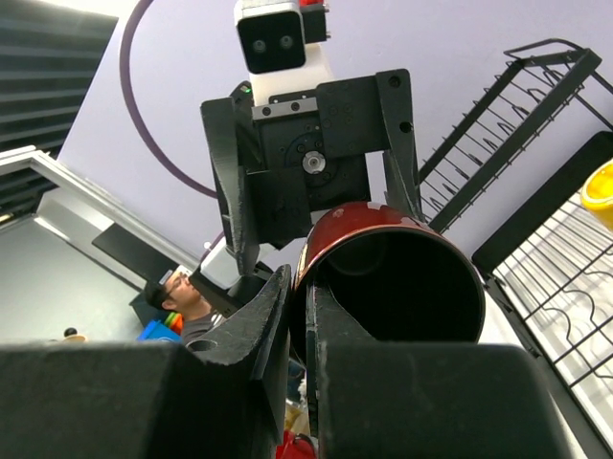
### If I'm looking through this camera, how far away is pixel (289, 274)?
approx. 0.13 metres

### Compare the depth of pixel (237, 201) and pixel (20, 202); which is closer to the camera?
pixel (237, 201)

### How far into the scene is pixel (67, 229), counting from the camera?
approx. 3.25 metres

